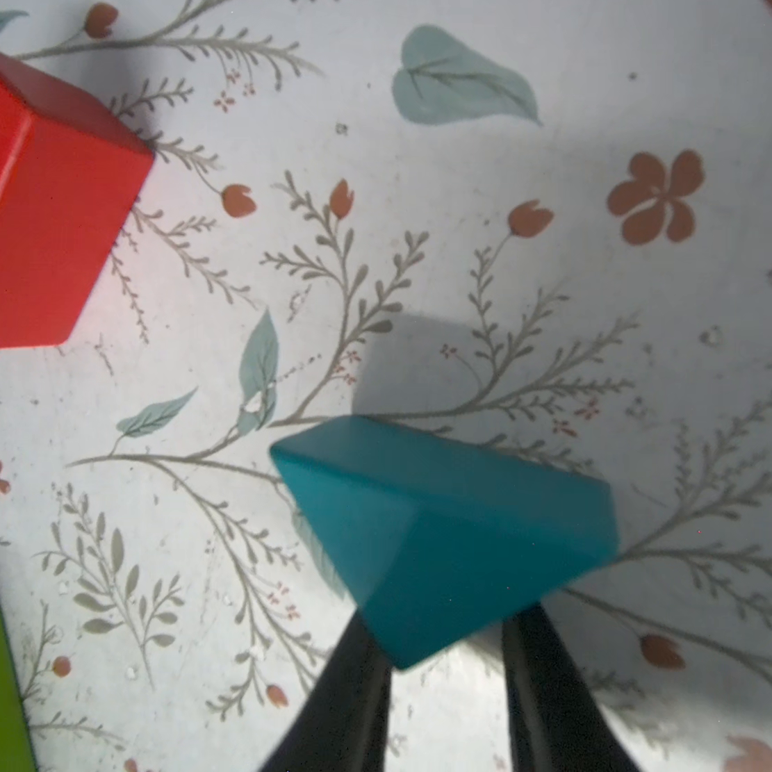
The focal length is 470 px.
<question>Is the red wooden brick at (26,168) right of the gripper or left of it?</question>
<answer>left</answer>
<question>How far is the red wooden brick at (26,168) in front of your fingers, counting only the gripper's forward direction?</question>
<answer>about 0.042 m</answer>
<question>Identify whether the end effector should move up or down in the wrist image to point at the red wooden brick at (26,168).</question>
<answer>up</answer>
